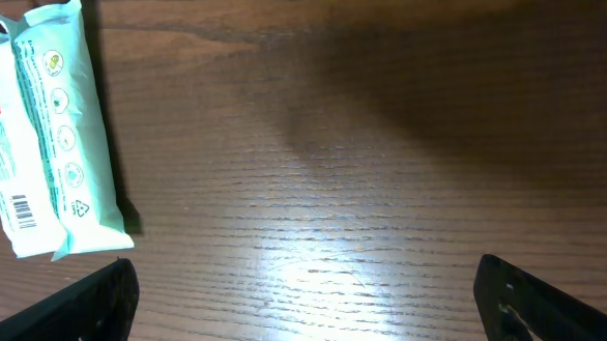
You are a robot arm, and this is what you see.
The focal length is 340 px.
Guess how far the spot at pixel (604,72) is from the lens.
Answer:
0.127 metres from the camera.
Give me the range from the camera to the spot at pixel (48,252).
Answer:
0.201 metres.
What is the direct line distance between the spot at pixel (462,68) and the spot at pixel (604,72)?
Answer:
About 0.050 metres apart.
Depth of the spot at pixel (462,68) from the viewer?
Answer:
0.139 metres.
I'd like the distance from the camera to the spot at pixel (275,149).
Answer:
The depth is 0.163 metres.
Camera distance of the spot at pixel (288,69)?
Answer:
I'd estimate 0.156 metres.
